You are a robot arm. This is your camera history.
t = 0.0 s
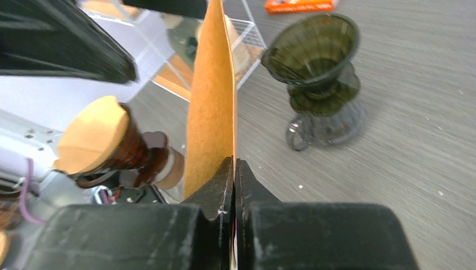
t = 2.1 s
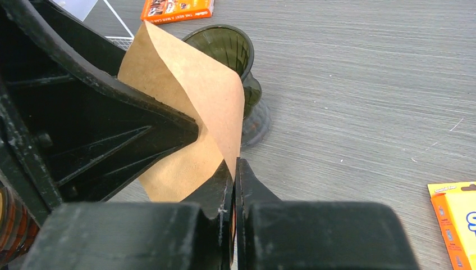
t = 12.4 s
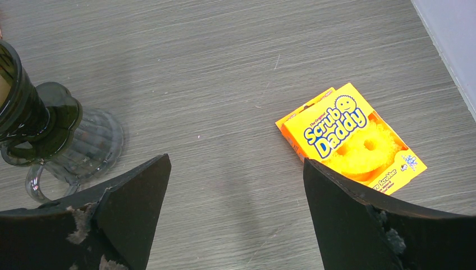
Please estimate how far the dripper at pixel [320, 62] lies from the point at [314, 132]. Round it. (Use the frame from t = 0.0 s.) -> Approximately 10 cm
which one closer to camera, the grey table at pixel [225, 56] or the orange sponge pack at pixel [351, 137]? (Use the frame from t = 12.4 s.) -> The orange sponge pack
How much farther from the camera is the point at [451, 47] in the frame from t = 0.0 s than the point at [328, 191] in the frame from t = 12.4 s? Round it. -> 26 cm
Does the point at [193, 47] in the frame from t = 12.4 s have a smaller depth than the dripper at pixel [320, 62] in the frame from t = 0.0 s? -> Nope
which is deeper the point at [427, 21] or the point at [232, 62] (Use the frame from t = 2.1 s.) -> The point at [427, 21]
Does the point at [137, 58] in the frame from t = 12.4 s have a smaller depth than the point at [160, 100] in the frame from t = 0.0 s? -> Yep
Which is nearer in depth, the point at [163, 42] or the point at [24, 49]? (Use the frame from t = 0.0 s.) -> The point at [24, 49]
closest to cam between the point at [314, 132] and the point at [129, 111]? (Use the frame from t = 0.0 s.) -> The point at [129, 111]
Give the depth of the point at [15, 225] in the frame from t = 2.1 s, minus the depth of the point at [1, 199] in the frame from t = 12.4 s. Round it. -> -12 cm
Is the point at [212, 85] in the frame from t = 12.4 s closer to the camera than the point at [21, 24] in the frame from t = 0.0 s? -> Nope
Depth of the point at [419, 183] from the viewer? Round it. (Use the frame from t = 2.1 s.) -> Approximately 33 cm
